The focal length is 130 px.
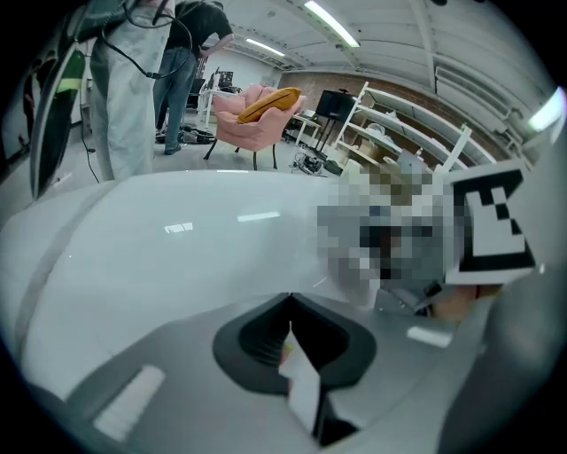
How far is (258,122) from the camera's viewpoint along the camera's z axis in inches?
31.91

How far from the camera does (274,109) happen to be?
0.773 metres

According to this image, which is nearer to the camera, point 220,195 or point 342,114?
point 220,195

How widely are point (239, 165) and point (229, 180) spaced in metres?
1.216

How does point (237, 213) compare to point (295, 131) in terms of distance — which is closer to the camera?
point (237, 213)

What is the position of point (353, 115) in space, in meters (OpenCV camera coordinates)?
(1.384, -2.330, 2.158)

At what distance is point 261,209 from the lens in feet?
0.652

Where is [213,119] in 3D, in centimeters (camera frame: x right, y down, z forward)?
(-176.4, -253.7, 240.9)

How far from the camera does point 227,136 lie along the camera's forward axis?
93.8 cm

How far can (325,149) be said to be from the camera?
318.4 centimetres

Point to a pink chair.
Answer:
(251,132)

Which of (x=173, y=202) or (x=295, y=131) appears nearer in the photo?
(x=173, y=202)

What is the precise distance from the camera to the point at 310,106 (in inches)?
129.16

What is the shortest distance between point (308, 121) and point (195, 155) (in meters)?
3.030

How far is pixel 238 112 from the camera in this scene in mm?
972

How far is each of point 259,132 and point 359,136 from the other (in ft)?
9.150

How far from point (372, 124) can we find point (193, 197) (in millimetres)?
2995

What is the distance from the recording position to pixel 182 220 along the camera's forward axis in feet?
0.428
